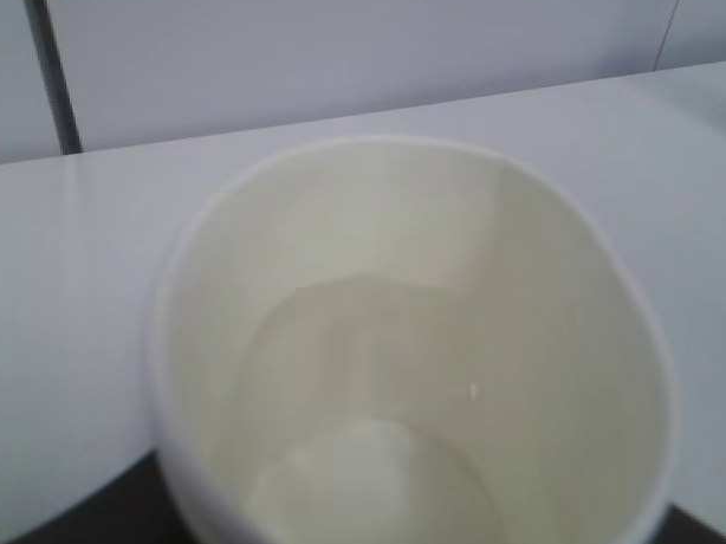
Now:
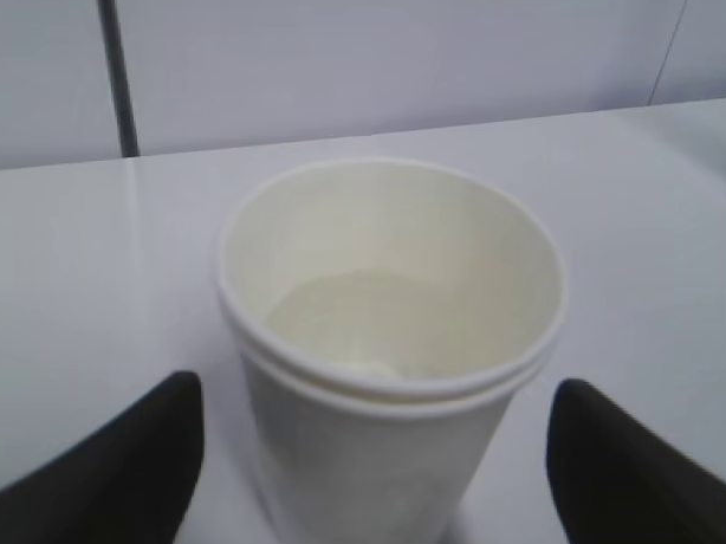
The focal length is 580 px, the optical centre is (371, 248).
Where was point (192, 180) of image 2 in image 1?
[145, 178]
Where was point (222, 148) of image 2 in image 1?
[182, 139]
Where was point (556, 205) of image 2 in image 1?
[570, 190]
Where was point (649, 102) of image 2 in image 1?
[653, 70]
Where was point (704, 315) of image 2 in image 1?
out of view
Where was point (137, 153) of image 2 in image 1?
[80, 148]
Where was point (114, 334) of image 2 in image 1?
[44, 384]
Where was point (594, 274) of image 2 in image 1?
[625, 272]
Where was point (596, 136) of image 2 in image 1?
[603, 110]
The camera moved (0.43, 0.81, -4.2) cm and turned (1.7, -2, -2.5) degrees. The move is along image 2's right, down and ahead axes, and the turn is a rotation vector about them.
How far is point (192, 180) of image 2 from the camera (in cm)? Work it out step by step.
Match in image 1: (145, 178)
Lens distortion: small
Corrected for the turn = (145, 178) rotated by (-1.7, 2, 2.5) degrees = (172, 187)
Disparity in x = 172 − 192 = -20 px
Pixels from centre = 172 − 371 = -199 px
Depth = (focal length × move right − pixels from centre × move ahead) / disparity = (580 × 0.43 − (-199) × (-4.2)) / (-20) = (249.4 − 835.8) / (-20) = -586.4 / (-20) = 29.3 cm
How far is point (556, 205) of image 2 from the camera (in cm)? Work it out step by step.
Match in image 1: (570, 190)
Lens distortion: small
Corrected for the turn = (570, 190) rotated by (-1.7, 2, 2.5) degrees = (594, 216)
Disparity in x = 594 − 556 = 38 px
Pixels from centre = 594 − 371 = 223 px
Depth = (focal length × move right − pixels from centre × move ahead) / disparity = (580 × 0.43 − 223 × (-4.2)) / 38 = (249.4 − (-936.6)) / 38 = 1186 / 38 = 31.2 cm
